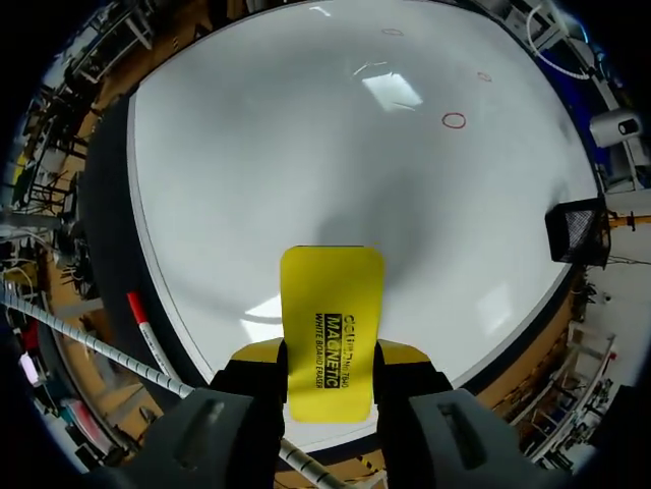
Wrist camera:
(1) What's the camera's distance to the spot at pixel (226, 144)?
A: 0.17 m
B: 0.09 m
Solution: A
(2) How far away does the eraser located at (333, 325) sit from the point where this was shot?
A: 0.09 m
B: 0.05 m
C: 0.25 m
D: 0.15 m
Solution: A
(3) What's the distance from my viewpoint to the spot at pixel (250, 153)?
A: 0.10 m
B: 0.17 m
C: 0.45 m
D: 0.27 m
Solution: B
(4) how about the spot at pixel (218, 220), is it farther than 0.33 m from the camera
A: No
B: Yes
Solution: A
